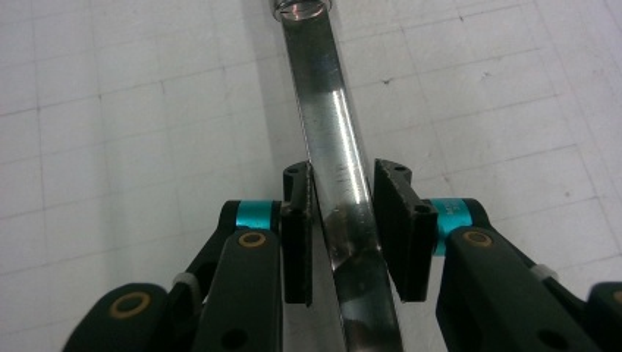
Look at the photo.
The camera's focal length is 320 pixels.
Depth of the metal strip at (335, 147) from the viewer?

Roughly 92 millimeters.

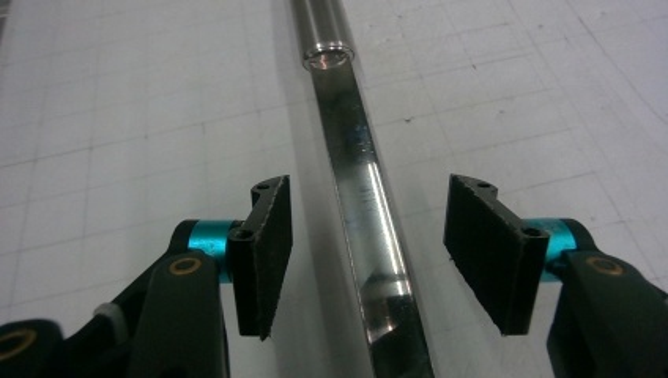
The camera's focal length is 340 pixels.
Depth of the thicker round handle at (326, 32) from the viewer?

Roughly 149 millimeters.

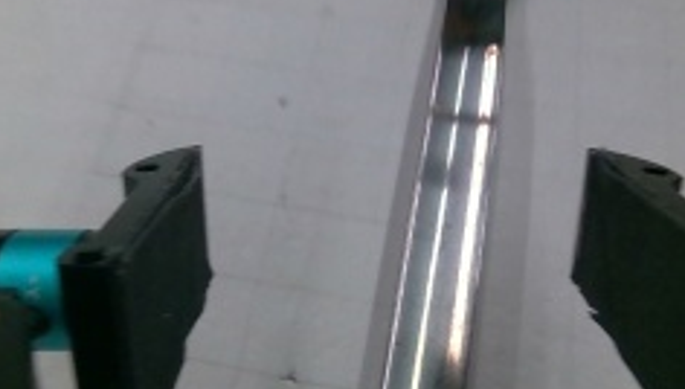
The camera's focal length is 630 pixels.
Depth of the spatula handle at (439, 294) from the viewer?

Roughly 148 millimeters.

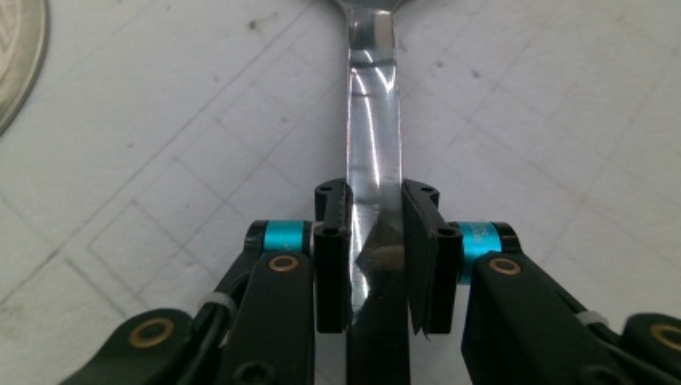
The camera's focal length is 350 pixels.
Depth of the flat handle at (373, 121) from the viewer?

Roughly 104 millimeters.

